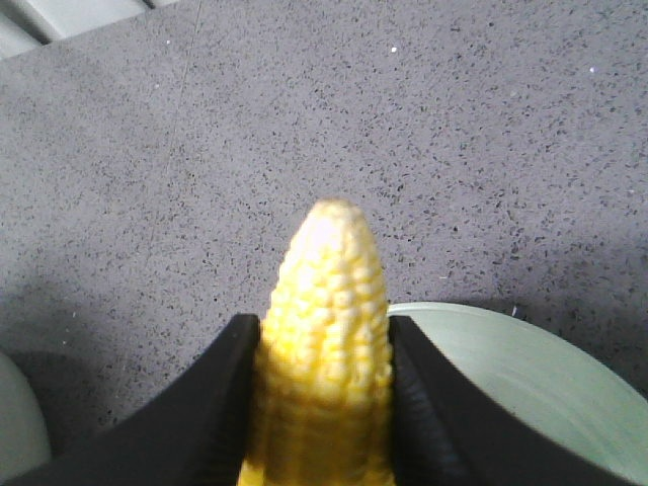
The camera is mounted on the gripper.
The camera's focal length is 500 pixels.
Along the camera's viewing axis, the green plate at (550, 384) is 18.5 centimeters out.
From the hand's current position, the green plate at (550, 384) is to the right.
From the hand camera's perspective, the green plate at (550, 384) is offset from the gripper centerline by 4.9 centimeters down.
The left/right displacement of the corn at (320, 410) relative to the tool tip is 0.1 centimeters to the left.
